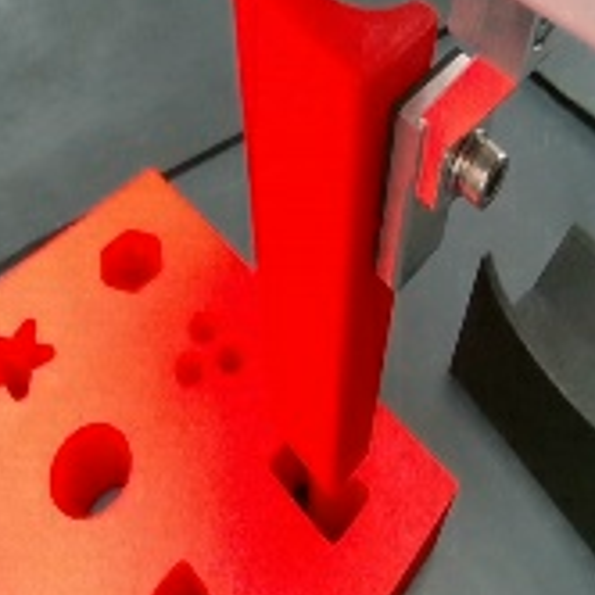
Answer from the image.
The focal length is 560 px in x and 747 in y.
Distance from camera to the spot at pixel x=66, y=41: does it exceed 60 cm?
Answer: No.
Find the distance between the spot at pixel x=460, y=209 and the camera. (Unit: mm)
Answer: 409 mm.
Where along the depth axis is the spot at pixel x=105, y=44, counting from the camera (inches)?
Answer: 15.3 in.
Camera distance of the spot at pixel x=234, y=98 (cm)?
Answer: 43.1 cm.
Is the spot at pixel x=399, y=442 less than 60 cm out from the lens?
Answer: Yes.
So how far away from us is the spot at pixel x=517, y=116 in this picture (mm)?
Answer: 464 mm.
